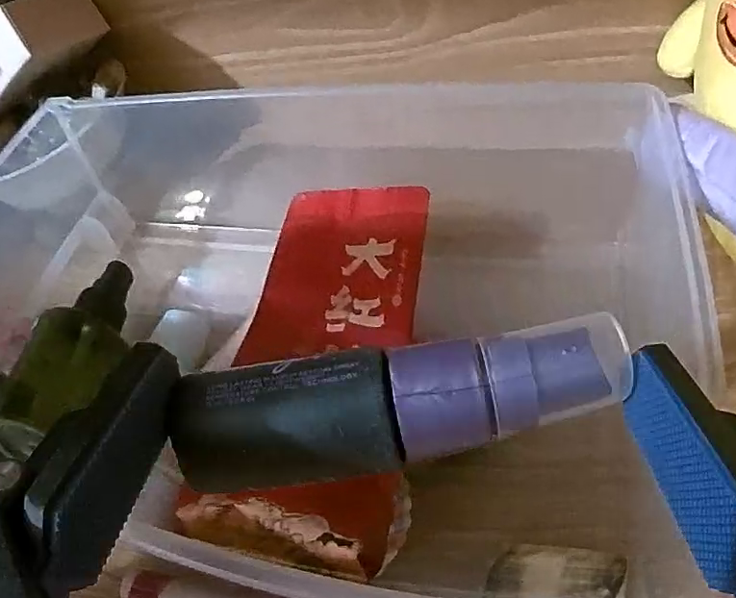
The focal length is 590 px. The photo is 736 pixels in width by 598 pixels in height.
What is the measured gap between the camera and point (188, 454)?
0.108 m

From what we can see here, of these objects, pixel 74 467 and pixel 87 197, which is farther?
pixel 87 197

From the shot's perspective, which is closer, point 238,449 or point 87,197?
point 238,449

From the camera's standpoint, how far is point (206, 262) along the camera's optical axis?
26.5 cm

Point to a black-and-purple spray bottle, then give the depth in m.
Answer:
[399, 403], 0.106 m

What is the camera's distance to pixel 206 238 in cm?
27.4

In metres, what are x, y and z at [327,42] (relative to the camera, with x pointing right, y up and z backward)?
(-0.022, 0.131, -0.286)

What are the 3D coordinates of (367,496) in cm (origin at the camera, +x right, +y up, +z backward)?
(-0.1, -5.2, -15.1)

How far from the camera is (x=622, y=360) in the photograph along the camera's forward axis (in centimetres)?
10.6

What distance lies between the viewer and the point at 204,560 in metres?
0.107

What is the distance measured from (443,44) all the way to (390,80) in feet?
0.118

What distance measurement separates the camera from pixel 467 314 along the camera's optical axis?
0.221 metres

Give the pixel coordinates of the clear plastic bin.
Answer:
(688, 230)

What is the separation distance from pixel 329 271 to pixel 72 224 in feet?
0.472

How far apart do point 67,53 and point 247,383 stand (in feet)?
0.818

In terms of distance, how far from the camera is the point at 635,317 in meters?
0.193

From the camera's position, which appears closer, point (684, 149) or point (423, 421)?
point (423, 421)

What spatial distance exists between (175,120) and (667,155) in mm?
184

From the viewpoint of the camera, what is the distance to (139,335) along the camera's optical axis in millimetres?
245
